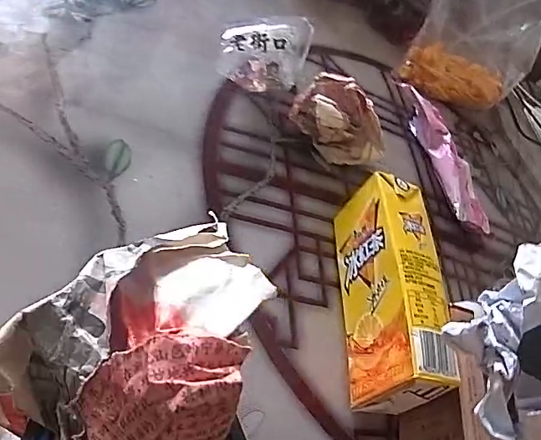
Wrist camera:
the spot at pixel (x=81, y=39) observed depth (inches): 13.5
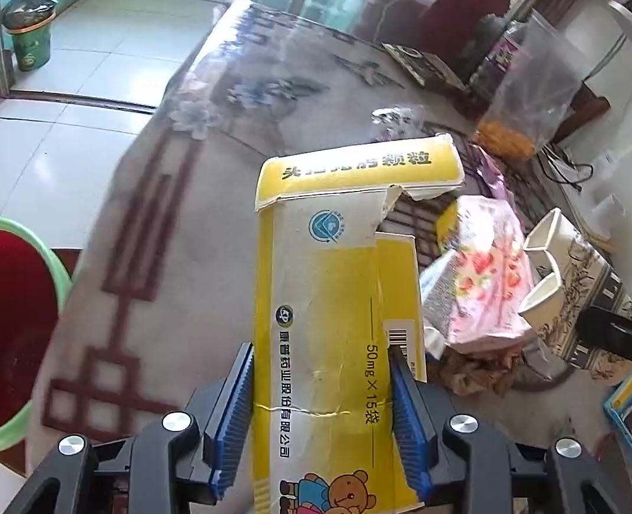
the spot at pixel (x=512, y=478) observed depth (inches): 2.3
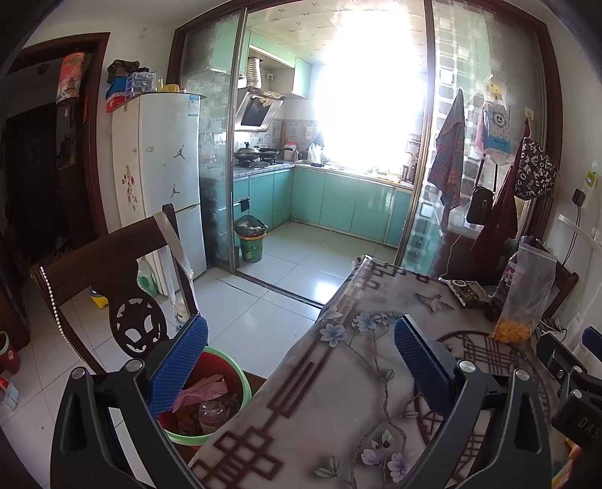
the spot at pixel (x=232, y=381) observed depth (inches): 18.0
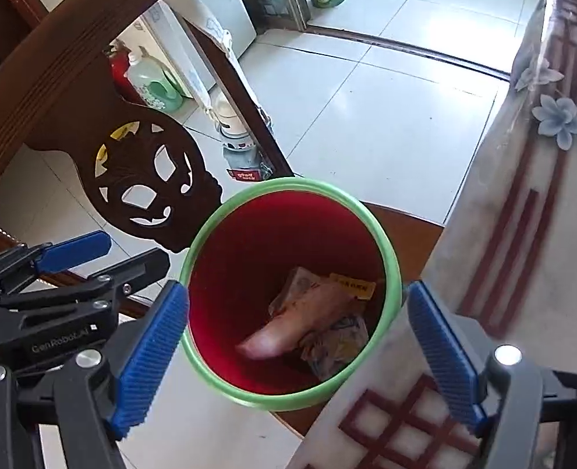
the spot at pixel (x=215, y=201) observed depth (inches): 21.7
